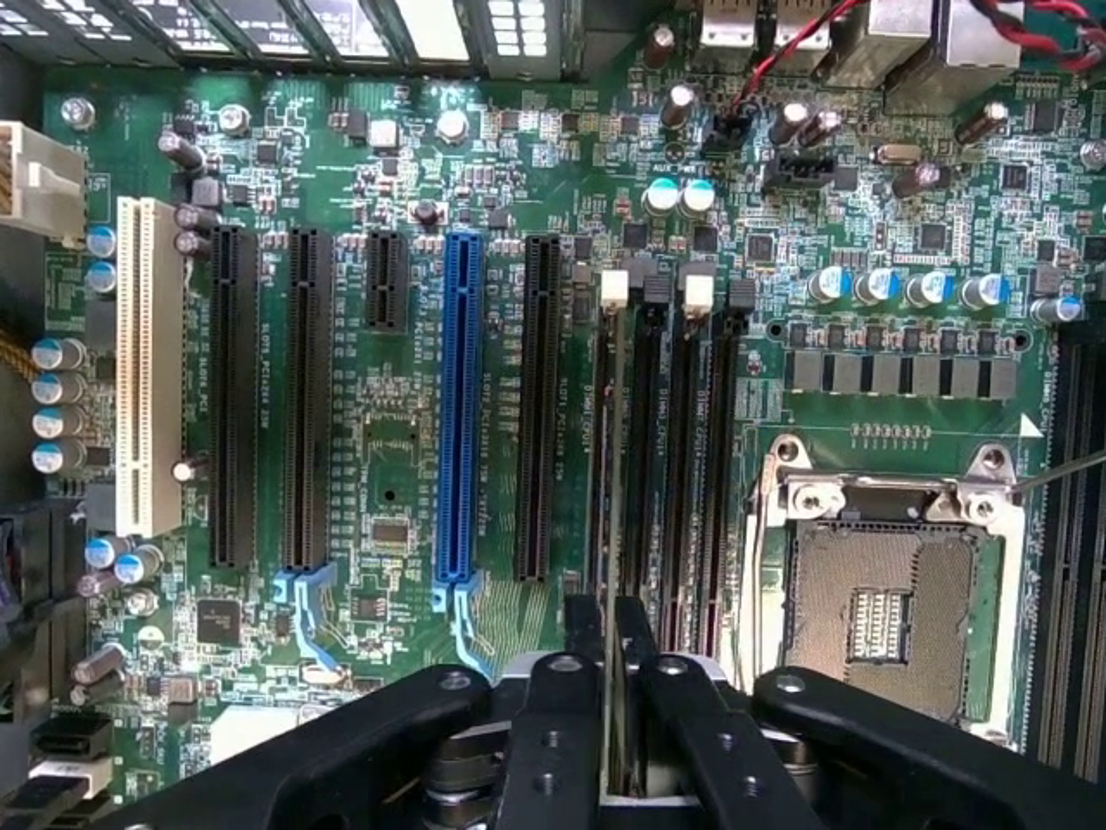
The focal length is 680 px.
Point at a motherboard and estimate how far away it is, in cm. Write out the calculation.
Location: (443, 358)
Endpoints: (37, 430), (1054, 371)
Apparent span = √((1054 - 37)² + (430 - 371)²) = 1019 px
Physical span ≈ 27.3 cm
Distance from the camera = focal length × physical span / apparent span = 680 × 27.3 / 1019 = 18.2 cm
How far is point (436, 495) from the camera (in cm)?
18.6
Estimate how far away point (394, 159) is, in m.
0.181
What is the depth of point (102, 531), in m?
0.185
